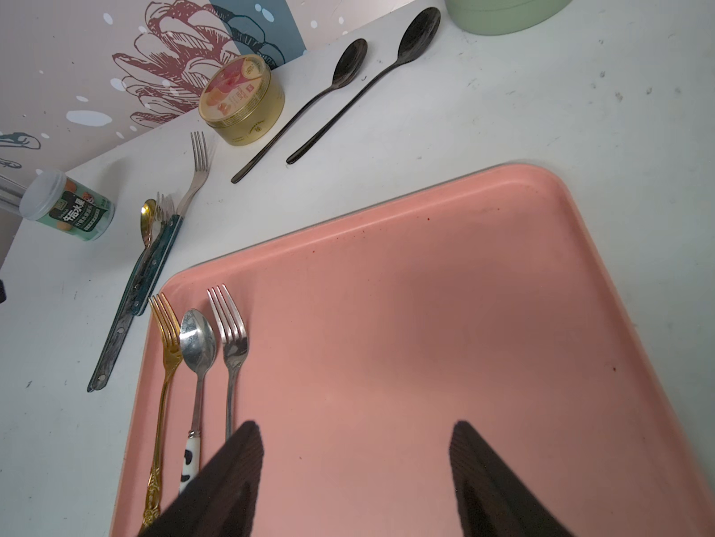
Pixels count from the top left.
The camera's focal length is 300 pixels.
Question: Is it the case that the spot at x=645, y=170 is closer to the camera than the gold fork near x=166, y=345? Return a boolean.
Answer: True

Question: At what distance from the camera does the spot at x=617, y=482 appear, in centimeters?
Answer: ~16 cm

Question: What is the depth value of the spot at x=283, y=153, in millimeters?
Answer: ~343 mm

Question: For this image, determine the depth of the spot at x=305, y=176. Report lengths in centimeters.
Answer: ~32 cm

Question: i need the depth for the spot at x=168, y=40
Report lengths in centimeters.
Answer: ~39 cm

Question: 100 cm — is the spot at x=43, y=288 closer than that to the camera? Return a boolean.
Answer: True

